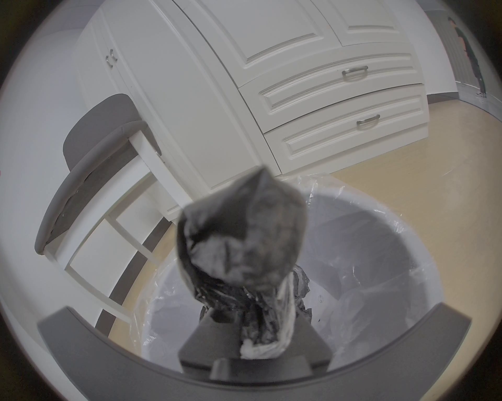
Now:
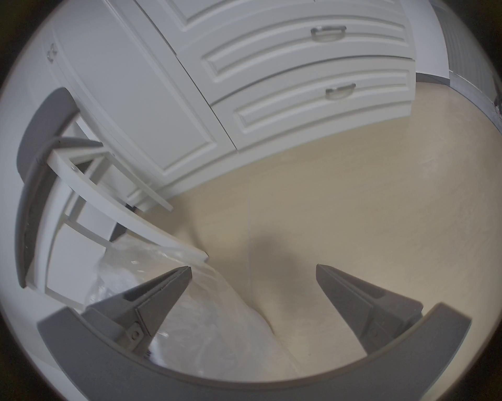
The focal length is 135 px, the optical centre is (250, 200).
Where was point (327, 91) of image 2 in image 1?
[357, 122]
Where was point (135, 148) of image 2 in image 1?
[188, 165]
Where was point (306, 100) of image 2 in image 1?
[341, 131]
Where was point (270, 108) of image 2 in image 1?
[312, 138]
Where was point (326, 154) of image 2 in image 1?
[361, 177]
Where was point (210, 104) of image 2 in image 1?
[263, 133]
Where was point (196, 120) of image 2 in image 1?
[250, 145]
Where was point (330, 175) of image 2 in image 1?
[367, 193]
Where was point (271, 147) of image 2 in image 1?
[311, 173]
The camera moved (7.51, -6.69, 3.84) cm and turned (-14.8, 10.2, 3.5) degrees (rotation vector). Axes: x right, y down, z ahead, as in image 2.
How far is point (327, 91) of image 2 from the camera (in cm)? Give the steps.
Same point in image 1: (357, 122)
Lens distortion: too large to triangulate
Estimated depth ≈ 31.0 cm
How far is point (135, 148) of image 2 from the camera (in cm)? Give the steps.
Same point in image 1: (188, 165)
Lens distortion: too large to triangulate
Estimated depth ≈ 42.3 cm
